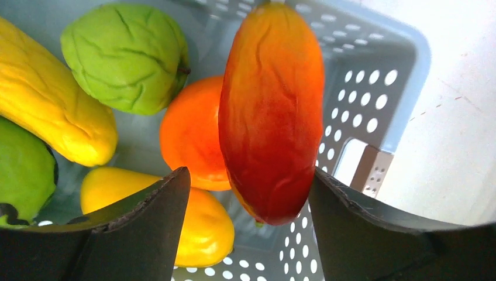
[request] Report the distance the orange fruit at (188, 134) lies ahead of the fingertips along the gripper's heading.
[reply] Around 2 centimetres
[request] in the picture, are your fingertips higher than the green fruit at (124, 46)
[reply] No
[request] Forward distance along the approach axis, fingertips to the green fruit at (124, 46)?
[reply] Around 4 centimetres
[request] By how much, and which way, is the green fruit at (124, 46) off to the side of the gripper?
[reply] Left 6 centimetres
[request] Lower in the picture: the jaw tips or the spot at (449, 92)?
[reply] The jaw tips
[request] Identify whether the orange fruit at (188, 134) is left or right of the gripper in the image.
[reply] Left
